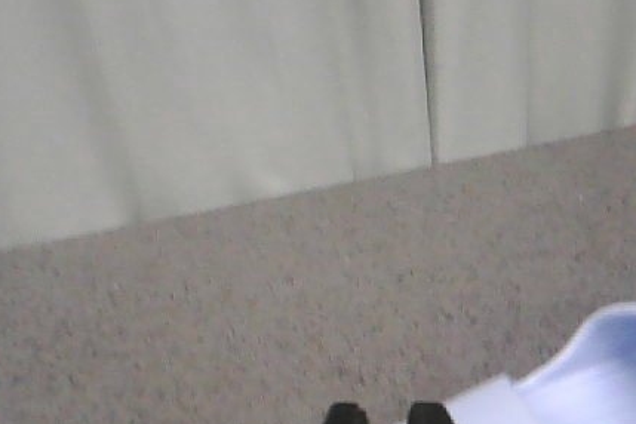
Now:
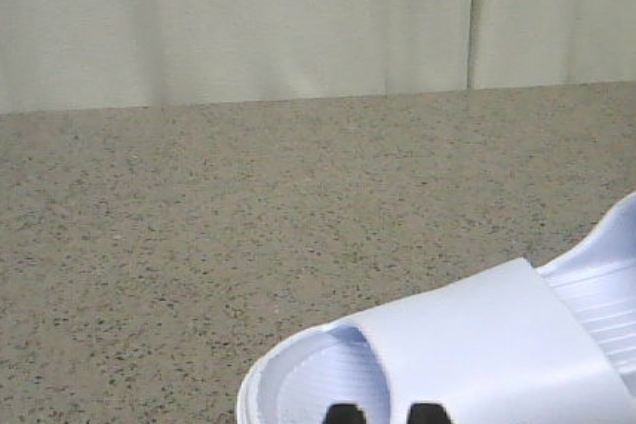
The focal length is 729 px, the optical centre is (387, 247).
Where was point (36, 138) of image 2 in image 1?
[17, 277]
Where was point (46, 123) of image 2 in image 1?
[26, 259]
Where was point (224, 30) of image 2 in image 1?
[190, 144]
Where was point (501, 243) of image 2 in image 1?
[481, 337]
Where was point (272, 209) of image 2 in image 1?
[254, 327]
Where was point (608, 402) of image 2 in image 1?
out of view
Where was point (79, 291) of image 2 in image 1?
out of view
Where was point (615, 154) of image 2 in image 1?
[582, 221]
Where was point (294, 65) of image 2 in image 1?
[262, 167]
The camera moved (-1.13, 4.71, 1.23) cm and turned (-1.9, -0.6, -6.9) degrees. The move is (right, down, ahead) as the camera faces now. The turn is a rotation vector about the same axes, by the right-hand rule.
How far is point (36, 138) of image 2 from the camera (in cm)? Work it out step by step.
Match in image 1: (17, 277)
Lens distortion: small
Without the rotation = (17, 277) rotated by (1.9, 0.6, 6.9) degrees = (27, 209)
Shift in y = 209 - 138 = 71 px
Pixels from centre = 209 - 247 = -38 px
Depth = (focal length * move down - pixels from centre * move ahead) / shift = (729 * 4.71 - (-38) * 1.23) / 71 = (3433.59 - (-46.74)) / 71 = 3480.33 / 71 = 49.0 cm
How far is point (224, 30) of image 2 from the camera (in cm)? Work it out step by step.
Match in image 1: (190, 144)
Lens distortion: small
Without the rotation = (190, 144) rotated by (1.9, 0.6, 6.9) degrees = (212, 97)
Shift in y = 97 - 30 = 67 px
Pixels from centre = 97 - 247 = -150 px
Depth = (focal length * move down - pixels from centre * move ahead) / shift = (729 * 4.71 - (-150) * 1.23) / 67 = (3433.59 - (-184.5)) / 67 = 3618.09 / 67 = 54.0 cm
